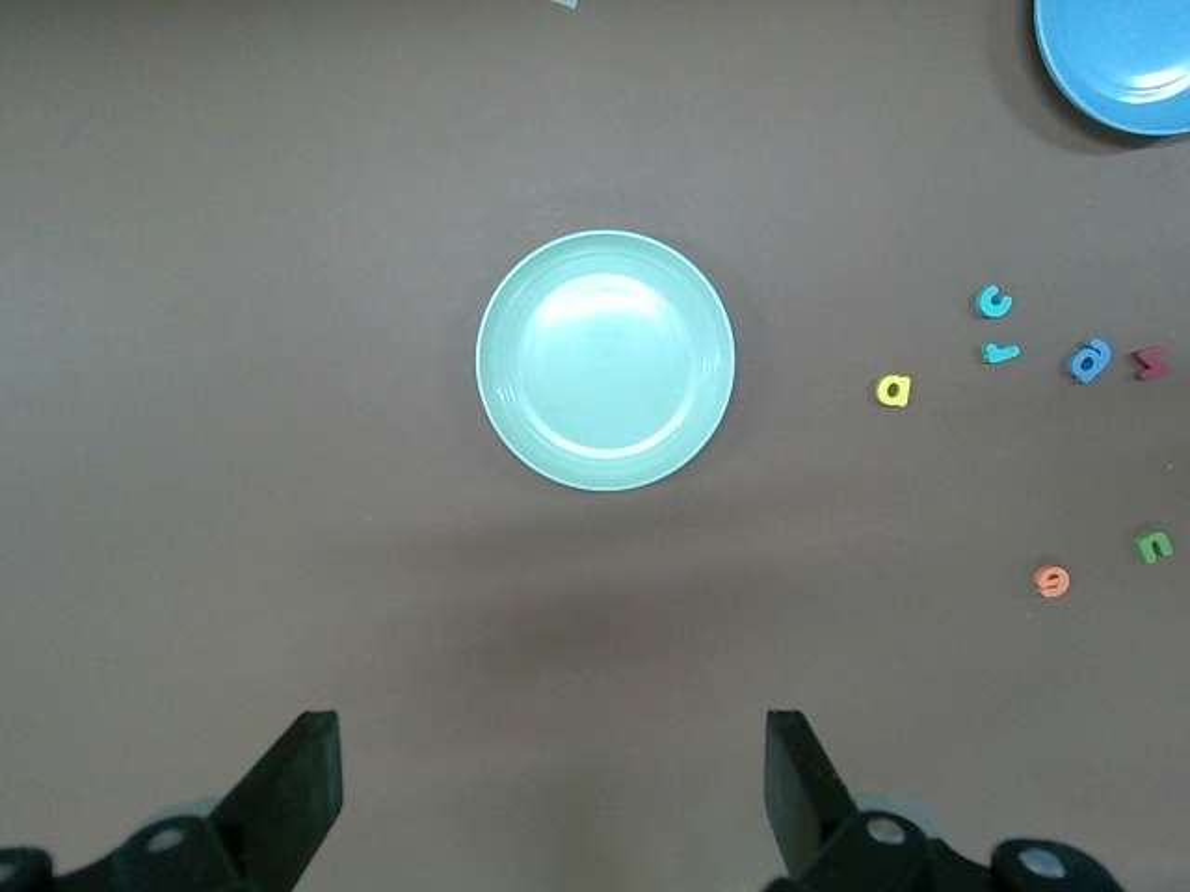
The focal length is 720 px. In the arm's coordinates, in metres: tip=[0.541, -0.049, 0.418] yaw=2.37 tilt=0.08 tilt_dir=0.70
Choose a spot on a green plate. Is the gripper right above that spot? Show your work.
Green plate: at (605, 352)
Where the gripper would land: (592, 444)
Offset right in the picture ≈ 0.012 m
Offset up in the picture ≈ 0.073 m
Picture right, in the arm's axes = (cos(yaw), sin(yaw)) = (cos(2.37), sin(2.37)) = (-0.717, 0.697)
Picture up, in the arm's axes = (-sin(yaw), cos(yaw)) = (-0.697, -0.717)
Move = offset right * picture right + offset up * picture up = 0.012 * (-0.717, 0.697) + 0.073 * (-0.697, -0.717) = (-0.059, -0.044) m
Goal = tip + move = (0.541, -0.049) + (-0.059, -0.044) = (0.482, -0.093) m
Length of the move = sqrt((-0.059)^2 + (-0.044)^2) = 0.074 m
Lined up (within 0.02 m)? 0.074 >= 0.02, so no
